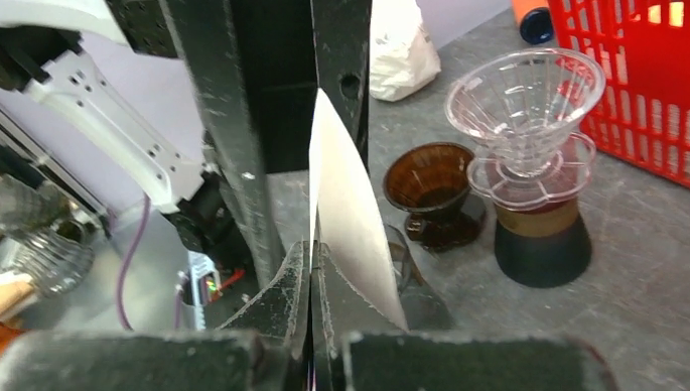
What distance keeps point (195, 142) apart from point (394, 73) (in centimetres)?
39.5

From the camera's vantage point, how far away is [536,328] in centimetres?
41.0

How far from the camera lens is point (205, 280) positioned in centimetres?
61.5

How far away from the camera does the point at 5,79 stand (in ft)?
1.263

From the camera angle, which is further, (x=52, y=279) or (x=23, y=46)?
(x=52, y=279)

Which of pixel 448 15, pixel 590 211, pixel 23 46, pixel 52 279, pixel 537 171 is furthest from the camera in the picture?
pixel 448 15

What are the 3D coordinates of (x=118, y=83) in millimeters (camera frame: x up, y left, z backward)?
(190, 384, -710)

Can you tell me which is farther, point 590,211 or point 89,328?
point 89,328

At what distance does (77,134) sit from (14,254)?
0.798 ft

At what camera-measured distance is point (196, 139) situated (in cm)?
81.7

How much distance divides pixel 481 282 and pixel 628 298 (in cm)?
12.6

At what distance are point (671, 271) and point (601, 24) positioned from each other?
227 mm

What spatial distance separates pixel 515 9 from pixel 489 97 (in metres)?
0.470

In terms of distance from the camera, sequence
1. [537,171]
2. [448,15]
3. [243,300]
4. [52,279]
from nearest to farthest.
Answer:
[537,171] < [243,300] < [52,279] < [448,15]

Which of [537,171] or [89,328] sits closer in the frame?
[537,171]

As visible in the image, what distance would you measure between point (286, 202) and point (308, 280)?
577 millimetres

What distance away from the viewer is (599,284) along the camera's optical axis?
1.368 ft

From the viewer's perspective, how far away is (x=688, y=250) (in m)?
0.411

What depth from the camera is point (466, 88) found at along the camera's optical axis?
0.360 metres

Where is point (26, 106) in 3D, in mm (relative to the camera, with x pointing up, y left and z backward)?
(147, 525, -679)

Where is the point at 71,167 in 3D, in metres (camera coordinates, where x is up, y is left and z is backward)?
(0.051, 0.502, -0.760)

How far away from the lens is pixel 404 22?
27.72 inches

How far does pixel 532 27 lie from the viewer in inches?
27.28
